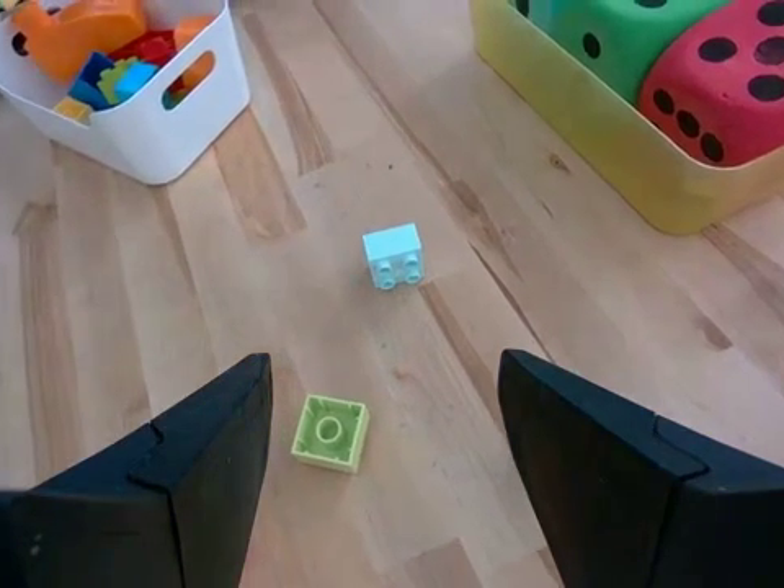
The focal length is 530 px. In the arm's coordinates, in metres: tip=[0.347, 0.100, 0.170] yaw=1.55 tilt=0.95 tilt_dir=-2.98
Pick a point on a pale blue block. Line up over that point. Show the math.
Pale blue block: pixel (392, 258)
Going straight down, the gripper lands at: (458, 522)
Gap right in the picture ≈ -0.022 m
Gap up in the picture ≈ 0.139 m
Picture right, in the arm's axes = (cos(yaw), sin(yaw)) = (cos(1.55), sin(1.55)) = (0.021, 1.000)
Picture up, in the arm's axes = (-sin(yaw), cos(yaw)) = (-1.000, 0.021)
Move = gap right × picture right + gap up × picture up = -0.022 × (0.021, 1.000) + 0.139 × (-1.000, 0.021) = (-0.139, -0.019) m
New position = tip + move = (0.347, 0.100) + (-0.139, -0.019) = (0.208, 0.081) m
Distance to move = √((-0.139)² + (-0.019)²) = 0.140 m
Lined up before the move (within 0.02 m)? 0.140 ≥ 0.02, so no
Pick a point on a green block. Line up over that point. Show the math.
Green block: pixel (329, 433)
Going straight down, the gripper lands at: (458, 522)
Gap right in the picture ≈ -0.060 m
Gap up in the picture ≈ 0.041 m
Picture right, in the arm's axes = (cos(yaw), sin(yaw)) = (cos(1.55), sin(1.55)) = (0.021, 1.000)
Picture up, in the arm's axes = (-sin(yaw), cos(yaw)) = (-1.000, 0.021)
Move = gap right × picture right + gap up × picture up = -0.060 × (0.021, 1.000) + 0.041 × (-1.000, 0.021) = (-0.042, -0.059) m
New position = tip + move = (0.347, 0.100) + (-0.042, -0.059) = (0.305, 0.041) m
Distance to move = √((-0.042)² + (-0.059)²) = 0.072 m
Lined up before the move (within 0.02 m)? 0.072 ≥ 0.02, so no
